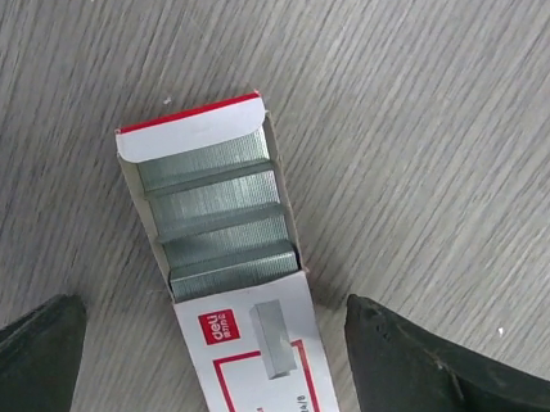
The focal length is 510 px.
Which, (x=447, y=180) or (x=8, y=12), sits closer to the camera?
(x=8, y=12)

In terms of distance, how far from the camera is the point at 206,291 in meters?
0.14

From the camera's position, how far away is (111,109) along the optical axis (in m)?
0.13

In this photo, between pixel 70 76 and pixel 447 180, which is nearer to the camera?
pixel 70 76

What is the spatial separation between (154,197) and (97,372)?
6.1 centimetres

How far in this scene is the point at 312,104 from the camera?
5.47 inches

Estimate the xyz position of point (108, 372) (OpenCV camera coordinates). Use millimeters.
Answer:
(-53, 53, 153)

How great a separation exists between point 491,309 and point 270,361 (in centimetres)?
7.3

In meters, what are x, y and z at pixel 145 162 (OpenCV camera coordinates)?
(-0.035, -0.012, 0.136)

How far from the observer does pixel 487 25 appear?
0.459 ft

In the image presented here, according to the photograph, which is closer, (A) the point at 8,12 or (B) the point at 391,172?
(A) the point at 8,12

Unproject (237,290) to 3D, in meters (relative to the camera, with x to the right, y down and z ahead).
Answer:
(-0.011, 0.024, 0.139)

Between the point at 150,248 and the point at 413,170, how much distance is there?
0.256 ft

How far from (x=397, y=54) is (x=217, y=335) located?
90mm

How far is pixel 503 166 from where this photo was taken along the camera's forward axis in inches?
5.97

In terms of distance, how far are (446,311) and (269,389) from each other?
6.1 centimetres

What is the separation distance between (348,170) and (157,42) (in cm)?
6.2

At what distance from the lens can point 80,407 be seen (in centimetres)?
15.5

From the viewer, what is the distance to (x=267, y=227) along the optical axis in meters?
0.15

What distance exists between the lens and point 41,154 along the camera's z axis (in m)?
0.13

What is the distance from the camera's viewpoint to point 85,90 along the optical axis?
0.425 ft
